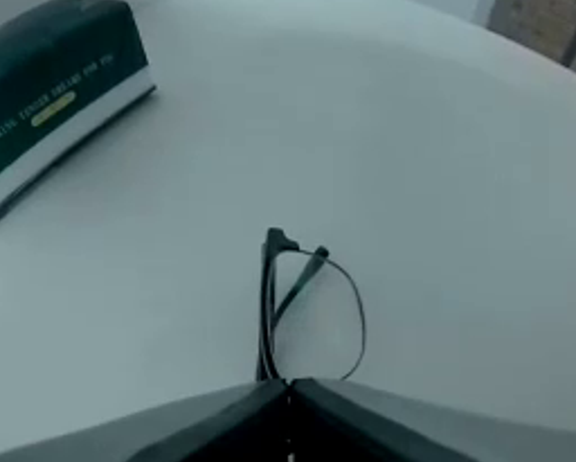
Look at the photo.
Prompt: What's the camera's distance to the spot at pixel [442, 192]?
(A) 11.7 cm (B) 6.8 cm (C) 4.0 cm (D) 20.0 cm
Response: (D) 20.0 cm

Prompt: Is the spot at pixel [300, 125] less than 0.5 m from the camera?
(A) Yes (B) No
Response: (A) Yes

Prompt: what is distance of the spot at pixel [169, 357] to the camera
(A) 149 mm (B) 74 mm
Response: (A) 149 mm

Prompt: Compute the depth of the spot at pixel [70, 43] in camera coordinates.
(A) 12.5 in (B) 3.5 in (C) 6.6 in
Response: (C) 6.6 in

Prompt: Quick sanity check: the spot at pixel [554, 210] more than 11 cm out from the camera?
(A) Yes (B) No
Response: (A) Yes

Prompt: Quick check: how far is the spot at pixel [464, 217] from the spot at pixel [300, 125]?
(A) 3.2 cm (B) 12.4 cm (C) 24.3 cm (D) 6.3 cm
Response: (B) 12.4 cm

